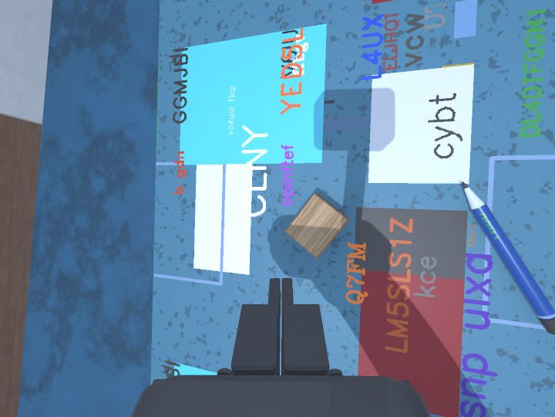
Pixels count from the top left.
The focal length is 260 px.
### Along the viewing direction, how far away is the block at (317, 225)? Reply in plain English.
The depth is 21 centimeters.

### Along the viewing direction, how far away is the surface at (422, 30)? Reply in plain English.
The depth is 21 centimeters.

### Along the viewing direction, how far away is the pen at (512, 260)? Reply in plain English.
The depth is 18 centimeters.

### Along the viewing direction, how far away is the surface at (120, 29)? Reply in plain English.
The depth is 30 centimeters.

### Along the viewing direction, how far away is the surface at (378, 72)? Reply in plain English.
The depth is 22 centimeters.

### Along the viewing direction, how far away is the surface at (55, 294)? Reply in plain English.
The depth is 33 centimeters.

